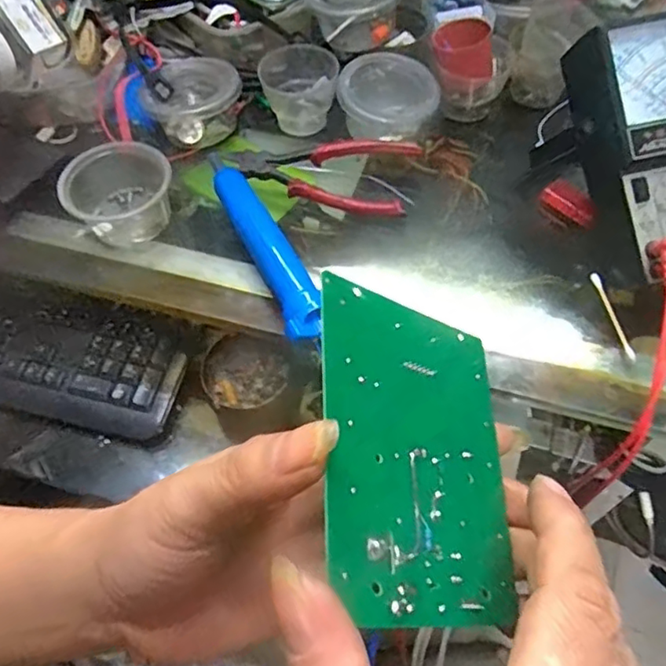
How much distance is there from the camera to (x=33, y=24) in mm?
458

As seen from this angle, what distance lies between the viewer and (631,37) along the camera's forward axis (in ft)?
1.25

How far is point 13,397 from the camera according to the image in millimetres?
520

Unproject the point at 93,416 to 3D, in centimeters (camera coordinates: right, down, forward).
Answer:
(-19.7, 6.9, 50.5)

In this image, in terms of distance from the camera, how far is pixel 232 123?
511mm

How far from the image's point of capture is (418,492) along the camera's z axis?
0.20m

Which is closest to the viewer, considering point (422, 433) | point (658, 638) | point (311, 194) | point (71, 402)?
point (422, 433)

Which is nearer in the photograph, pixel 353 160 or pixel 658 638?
pixel 353 160

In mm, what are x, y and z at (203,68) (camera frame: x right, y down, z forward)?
(-107, -218, 504)

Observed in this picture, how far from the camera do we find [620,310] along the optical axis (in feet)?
1.65

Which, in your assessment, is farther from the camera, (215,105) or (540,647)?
(215,105)

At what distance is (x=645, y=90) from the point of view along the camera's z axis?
382 millimetres

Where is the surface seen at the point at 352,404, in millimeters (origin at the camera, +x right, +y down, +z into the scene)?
(6, 23, 197)

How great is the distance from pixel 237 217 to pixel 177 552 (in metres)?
0.31

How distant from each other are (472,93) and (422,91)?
0.144 feet

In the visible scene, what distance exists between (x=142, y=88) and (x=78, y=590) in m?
0.38

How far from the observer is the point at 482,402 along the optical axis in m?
0.25

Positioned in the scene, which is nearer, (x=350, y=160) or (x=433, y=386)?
(x=433, y=386)

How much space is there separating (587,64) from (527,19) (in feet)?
0.45

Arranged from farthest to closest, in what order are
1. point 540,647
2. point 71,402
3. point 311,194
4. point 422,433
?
point 71,402
point 311,194
point 422,433
point 540,647

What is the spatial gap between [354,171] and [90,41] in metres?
0.23

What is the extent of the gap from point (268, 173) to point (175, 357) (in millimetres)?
171

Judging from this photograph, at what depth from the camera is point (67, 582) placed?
0.802 feet
